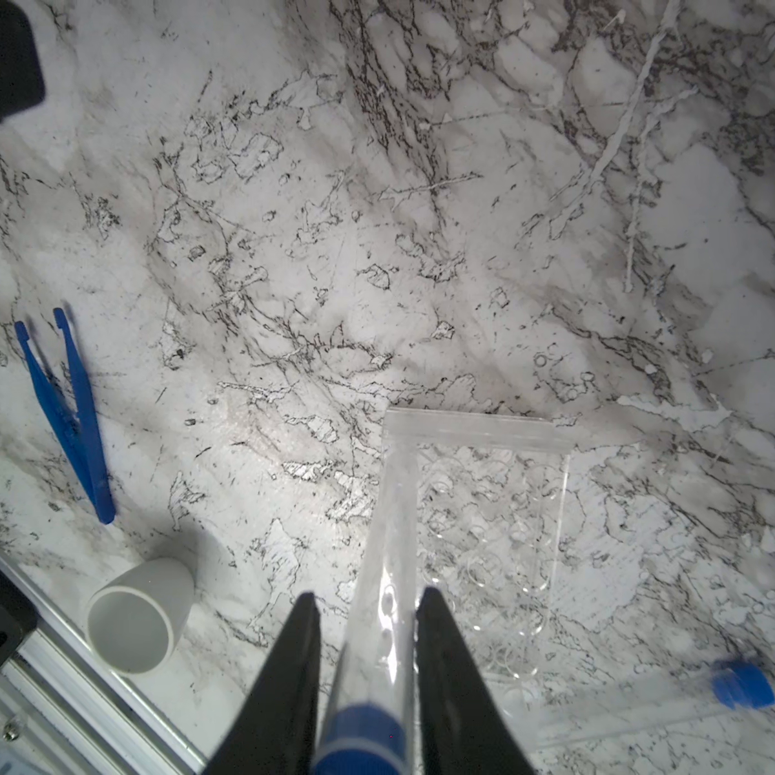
Prompt: Scanning the image like a line of English text, which would you come to first, the blue cap at [742, 684] or the white cup?
Response: the white cup

Prompt: If I poke the white cup on its left side, will it slide toward the centre of the photo?
Response: yes

Prompt: Moving the blue cap at [742, 684] away from the photo's centre by pulling: which side is the puller on, left or right?
Response: right

